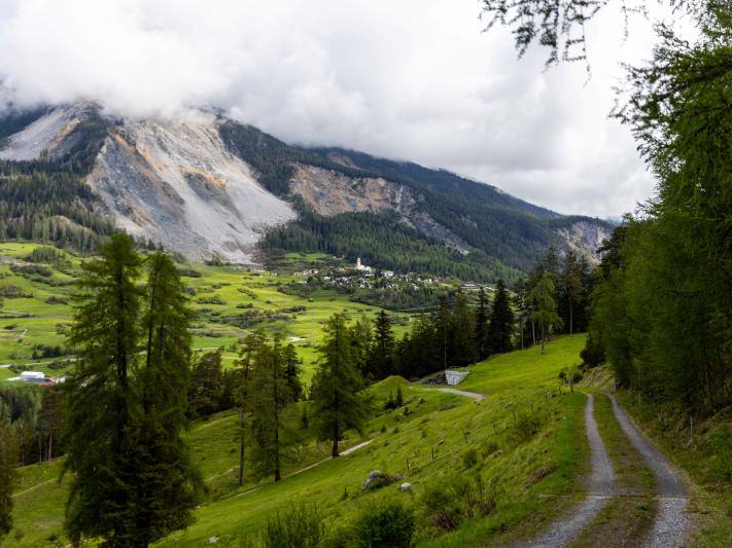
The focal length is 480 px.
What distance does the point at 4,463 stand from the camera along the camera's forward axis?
43696mm

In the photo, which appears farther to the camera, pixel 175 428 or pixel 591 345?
pixel 591 345

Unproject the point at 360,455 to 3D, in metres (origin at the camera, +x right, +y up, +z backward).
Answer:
(-0.51, -17.18, -45.50)

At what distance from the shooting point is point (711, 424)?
73.0 feet

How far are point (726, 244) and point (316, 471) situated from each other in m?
40.3

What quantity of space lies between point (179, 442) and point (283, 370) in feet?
85.9

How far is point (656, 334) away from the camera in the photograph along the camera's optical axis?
23.7m

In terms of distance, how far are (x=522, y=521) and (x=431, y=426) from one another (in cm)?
3095

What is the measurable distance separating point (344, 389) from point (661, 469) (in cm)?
3507

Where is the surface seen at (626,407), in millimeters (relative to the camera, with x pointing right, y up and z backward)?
(19478, -10022, -36325)

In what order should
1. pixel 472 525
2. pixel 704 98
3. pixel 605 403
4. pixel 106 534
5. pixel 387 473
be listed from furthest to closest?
pixel 605 403 → pixel 387 473 → pixel 106 534 → pixel 472 525 → pixel 704 98

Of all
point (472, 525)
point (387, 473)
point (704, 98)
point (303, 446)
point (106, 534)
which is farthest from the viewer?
point (303, 446)

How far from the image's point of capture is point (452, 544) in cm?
1186

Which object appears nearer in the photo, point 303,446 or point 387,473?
point 387,473

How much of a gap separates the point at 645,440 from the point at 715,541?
1665 cm

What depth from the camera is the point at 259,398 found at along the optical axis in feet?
156

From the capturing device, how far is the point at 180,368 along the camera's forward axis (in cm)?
2500

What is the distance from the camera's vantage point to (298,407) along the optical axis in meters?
68.0

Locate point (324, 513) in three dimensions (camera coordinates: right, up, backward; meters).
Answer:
(-2.14, -12.35, -24.82)

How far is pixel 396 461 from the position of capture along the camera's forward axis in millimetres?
35118

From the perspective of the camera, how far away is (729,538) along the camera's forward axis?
1064 centimetres

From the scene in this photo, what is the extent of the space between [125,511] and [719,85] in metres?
25.2
